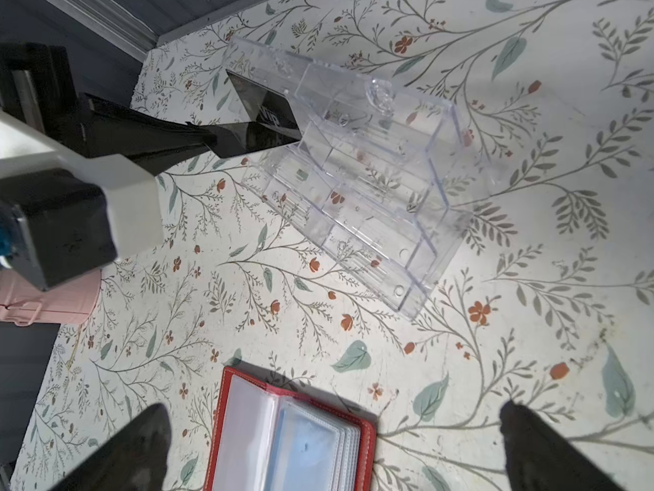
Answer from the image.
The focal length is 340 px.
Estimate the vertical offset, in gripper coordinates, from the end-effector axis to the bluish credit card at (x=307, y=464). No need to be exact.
down: 6 inches

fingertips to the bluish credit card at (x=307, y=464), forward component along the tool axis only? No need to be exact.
3 inches

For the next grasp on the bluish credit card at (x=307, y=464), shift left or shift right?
left

